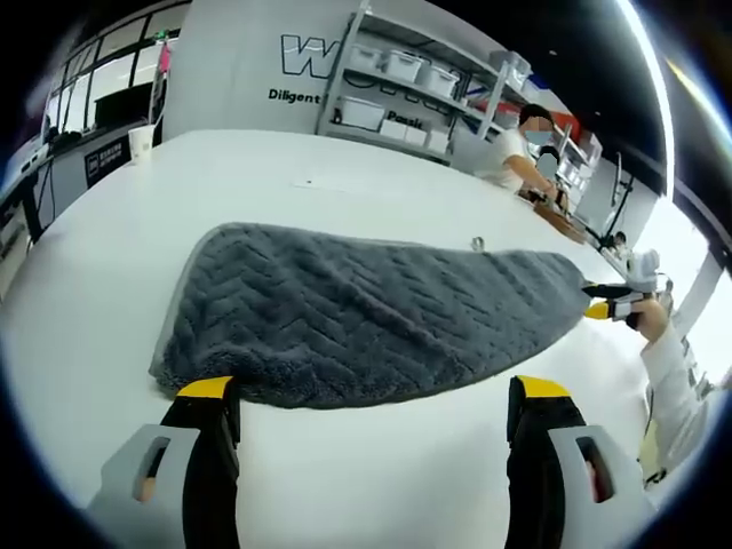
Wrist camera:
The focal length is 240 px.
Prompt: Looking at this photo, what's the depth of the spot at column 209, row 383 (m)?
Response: 0.084 meters

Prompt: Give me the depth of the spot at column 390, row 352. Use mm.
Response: 150 millimeters

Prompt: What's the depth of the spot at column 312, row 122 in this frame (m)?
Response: 2.134 meters

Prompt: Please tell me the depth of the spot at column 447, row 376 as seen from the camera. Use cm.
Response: 14.8 centimeters

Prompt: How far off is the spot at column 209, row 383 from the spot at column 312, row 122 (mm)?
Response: 2670 millimeters

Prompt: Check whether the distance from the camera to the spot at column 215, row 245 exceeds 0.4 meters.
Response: no

